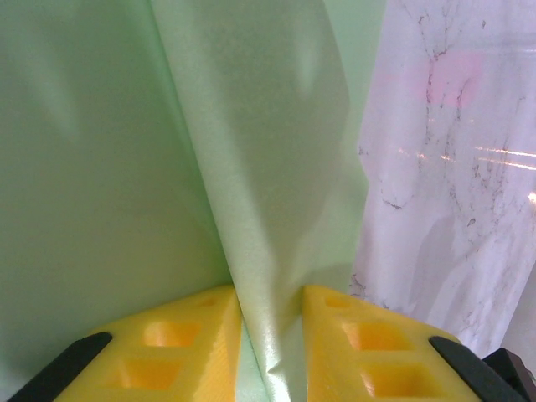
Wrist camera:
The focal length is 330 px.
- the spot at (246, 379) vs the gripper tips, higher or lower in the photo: Lower.
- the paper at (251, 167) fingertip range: 4.1 centimeters.
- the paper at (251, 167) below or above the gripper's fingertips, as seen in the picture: Above.
